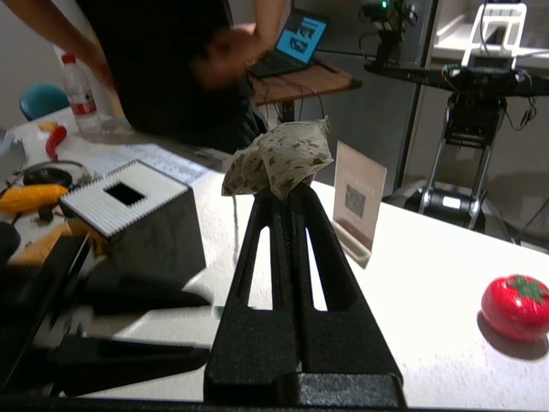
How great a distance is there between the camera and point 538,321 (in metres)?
0.422

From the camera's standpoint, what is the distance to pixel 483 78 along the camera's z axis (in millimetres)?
1057

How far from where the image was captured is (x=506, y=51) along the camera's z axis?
1.104 meters

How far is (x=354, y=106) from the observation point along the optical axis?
1.581m

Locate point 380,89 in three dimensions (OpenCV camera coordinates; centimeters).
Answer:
(42.1, -46.5, 149.1)

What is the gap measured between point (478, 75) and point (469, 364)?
0.910 m

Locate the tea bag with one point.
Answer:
[282,157]

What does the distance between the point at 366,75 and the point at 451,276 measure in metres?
1.006

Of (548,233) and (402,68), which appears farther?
(548,233)

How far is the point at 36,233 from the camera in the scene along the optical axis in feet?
2.175

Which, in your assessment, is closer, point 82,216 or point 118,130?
point 82,216

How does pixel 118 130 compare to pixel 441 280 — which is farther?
pixel 118 130

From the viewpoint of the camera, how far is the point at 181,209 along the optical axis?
49.1 centimetres

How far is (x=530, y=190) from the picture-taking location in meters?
1.525

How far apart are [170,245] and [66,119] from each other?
84.1 cm

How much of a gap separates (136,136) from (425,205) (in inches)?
38.87

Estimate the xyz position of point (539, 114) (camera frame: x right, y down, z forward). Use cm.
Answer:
(94.3, -32.6, 134.8)

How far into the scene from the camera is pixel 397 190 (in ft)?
5.573
